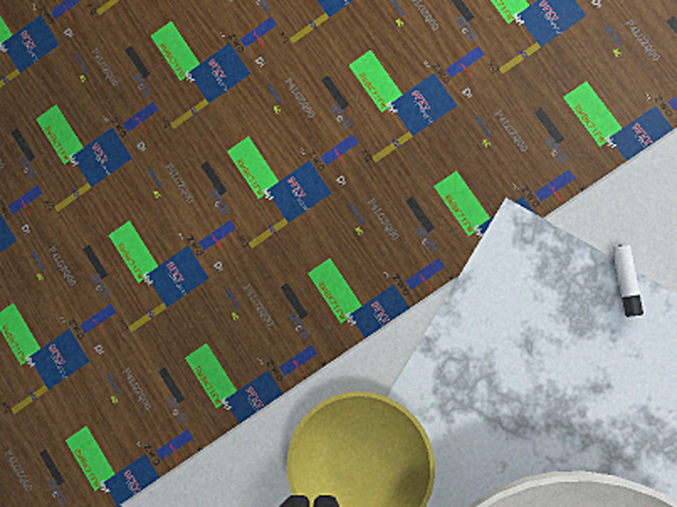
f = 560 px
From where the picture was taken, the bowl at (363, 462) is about 359mm away.
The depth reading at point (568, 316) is 349mm.
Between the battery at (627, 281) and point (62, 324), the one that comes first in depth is the battery at (627, 281).
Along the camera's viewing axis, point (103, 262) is 1078mm out.
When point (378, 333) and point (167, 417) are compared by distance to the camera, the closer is point (378, 333).
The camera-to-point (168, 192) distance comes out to 1069mm.
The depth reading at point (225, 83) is 1069mm.
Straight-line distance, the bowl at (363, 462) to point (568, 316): 161mm.
